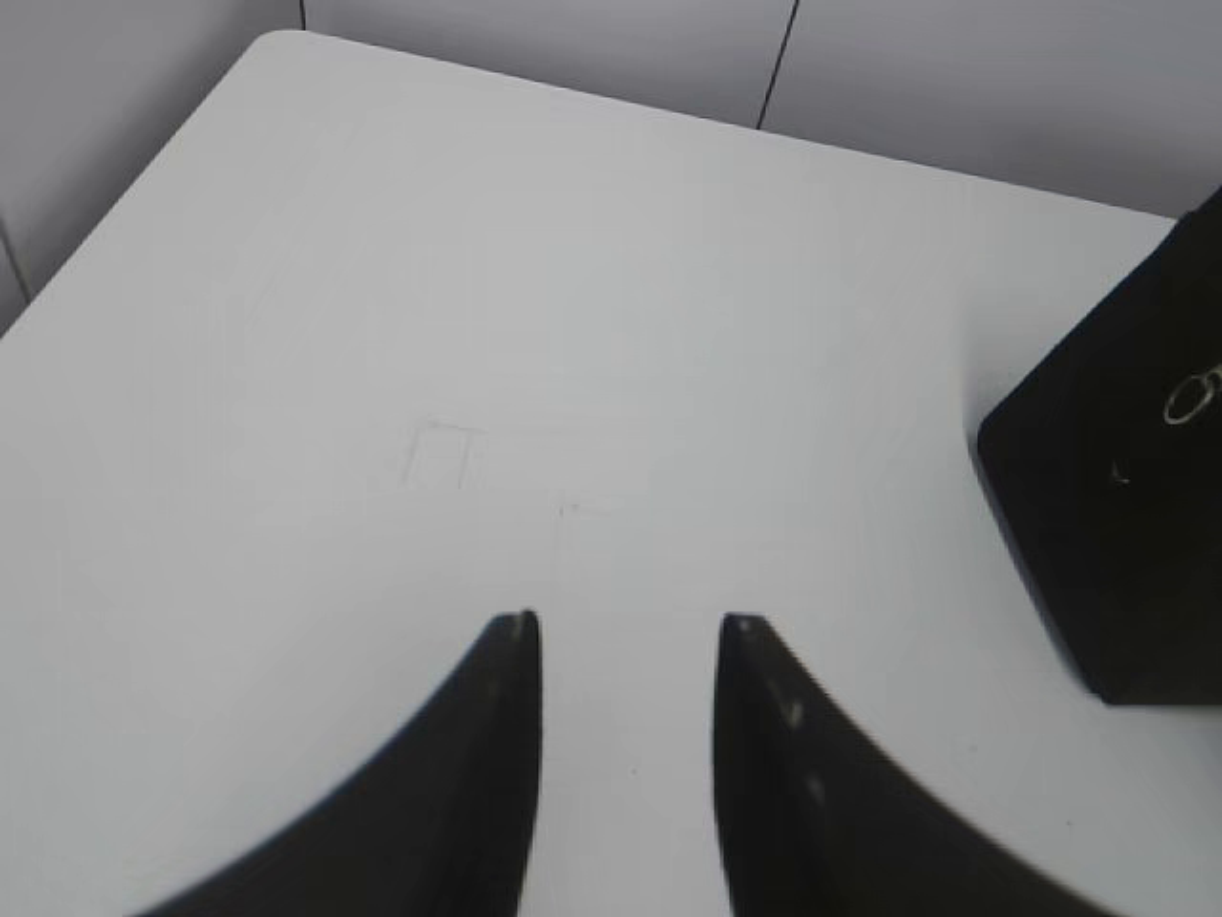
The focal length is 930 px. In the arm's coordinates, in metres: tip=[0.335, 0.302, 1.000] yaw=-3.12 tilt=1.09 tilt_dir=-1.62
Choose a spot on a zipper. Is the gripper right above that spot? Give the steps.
Zipper: pixel (1194, 400)
Going straight down, the gripper lands: below the picture
Gap right in the picture ≈ 0.218 m
Gap up in the picture ≈ 0.177 m
Picture right, in the arm's axes = (cos(yaw), sin(yaw)) = (cos(-3.12), sin(-3.12)) = (-1.000, -0.022)
Picture up, in the arm's axes = (-sin(yaw), cos(yaw)) = (0.022, -1.000)
Move = gap right × picture right + gap up × picture up = 0.218 × (-1.000, -0.022) + 0.177 × (0.022, -1.000) = (-0.214, -0.182) m
Goal = tip + move = (0.335, 0.302) + (-0.214, -0.182) = (0.121, 0.120) m
Length of the move = √((-0.214)² + (-0.182)²) = 0.281 m
Lined up (within 0.02 m)? 0.281 ≥ 0.02, so no
